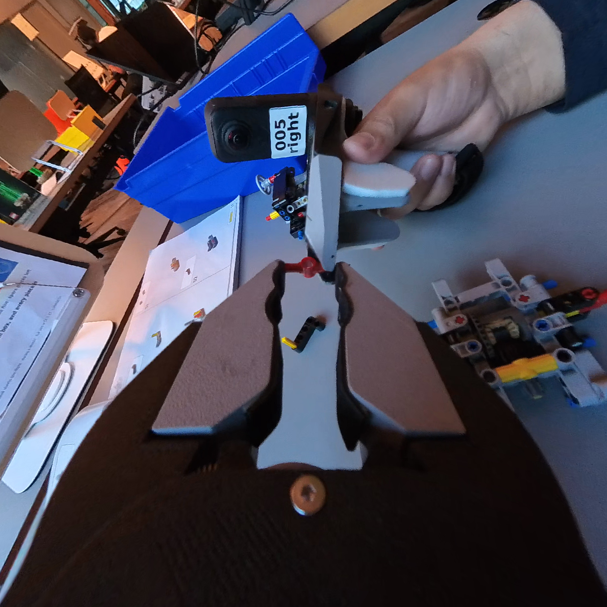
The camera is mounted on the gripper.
Estimate the distance between the camera and the point at x=370, y=72. Give it in cm. Reply in plain English. Answer: Somewhere near 39.2 cm.
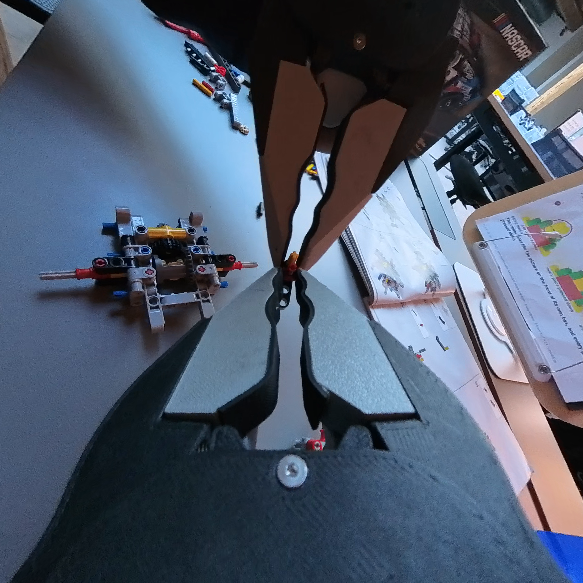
Estimate the distance between the camera and the point at x=53, y=7. Give it in cm. Reply in plain English. Answer: Somewhere near 25.3 cm.
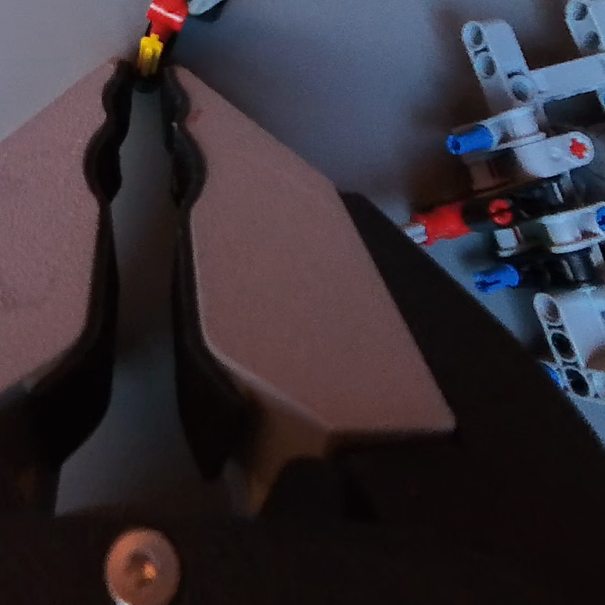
Estimate the distance between the camera and the point at x=47, y=82. Give it in cm. Reply in plain English. Answer: Somewhere near 13.2 cm.
